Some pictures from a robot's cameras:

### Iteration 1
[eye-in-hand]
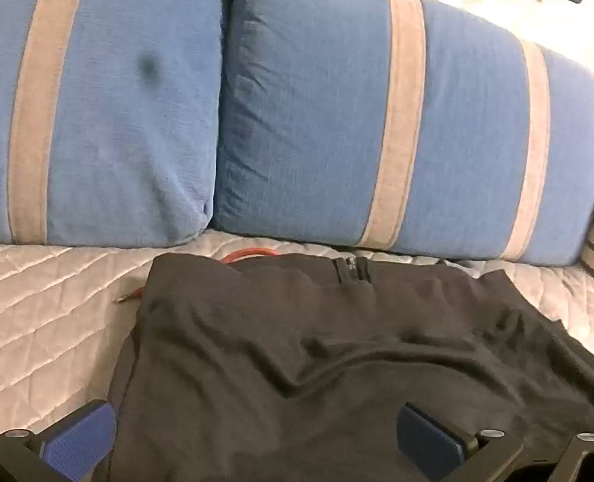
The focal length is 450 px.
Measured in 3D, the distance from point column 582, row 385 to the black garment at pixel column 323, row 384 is 0.258 m.
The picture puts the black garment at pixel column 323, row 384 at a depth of 0.264 m.
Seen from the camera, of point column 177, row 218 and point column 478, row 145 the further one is point column 478, row 145.

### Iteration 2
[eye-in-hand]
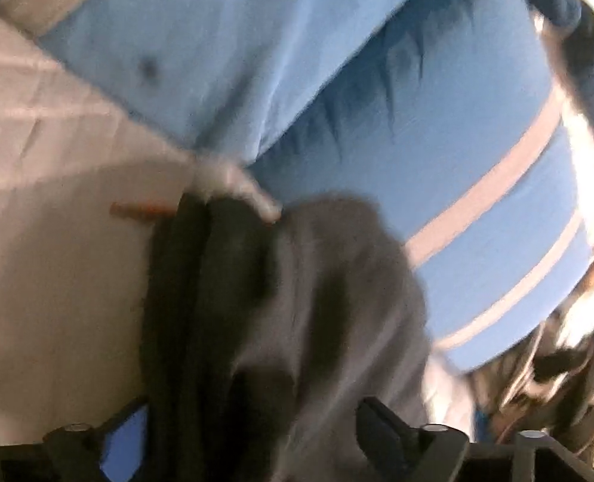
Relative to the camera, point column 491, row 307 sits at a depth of 0.521 m.
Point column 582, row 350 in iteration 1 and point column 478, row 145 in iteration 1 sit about 0.248 m from each other.
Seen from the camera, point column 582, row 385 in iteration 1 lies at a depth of 0.325 m.
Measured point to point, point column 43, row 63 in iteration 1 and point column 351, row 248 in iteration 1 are 0.366 m apart.
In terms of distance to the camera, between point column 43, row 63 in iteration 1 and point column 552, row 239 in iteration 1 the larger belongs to point column 552, row 239 in iteration 1.
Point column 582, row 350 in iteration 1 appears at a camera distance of 0.360 m.
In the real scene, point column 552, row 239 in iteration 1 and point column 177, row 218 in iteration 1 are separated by 0.486 m, point to point.
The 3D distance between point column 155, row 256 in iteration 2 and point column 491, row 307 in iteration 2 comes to 0.454 m.
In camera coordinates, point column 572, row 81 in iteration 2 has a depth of 0.461 m.
